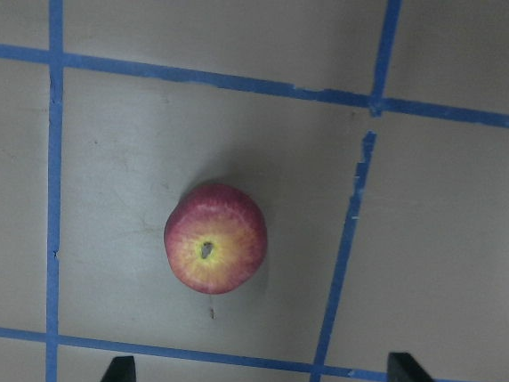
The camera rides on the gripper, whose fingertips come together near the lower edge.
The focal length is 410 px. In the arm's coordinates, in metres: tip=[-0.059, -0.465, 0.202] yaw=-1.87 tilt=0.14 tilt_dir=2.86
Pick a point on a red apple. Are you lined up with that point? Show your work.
Red apple: pixel (215, 229)
Where the gripper would land: (245, 255)
Offset right in the picture ≈ -0.019 m
Offset up in the picture ≈ 0.019 m
Picture right, in the arm's axes = (cos(yaw), sin(yaw)) = (cos(-1.87), sin(-1.87)) = (-0.295, -0.956)
Picture up, in the arm's axes = (-sin(yaw), cos(yaw)) = (0.956, -0.295)
Move = offset right × picture right + offset up × picture up = -0.019 × (-0.295, -0.956) + 0.019 × (0.956, -0.295) = (0.024, 0.013) m
Goal = tip + move = (-0.059, -0.465) + (0.024, 0.013) = (-0.035, -0.452) m
Distance to move = √(0.024² + 0.013²) = 0.027 m
Lined up (within 0.02 m)? 0.027 ≥ 0.02, so no
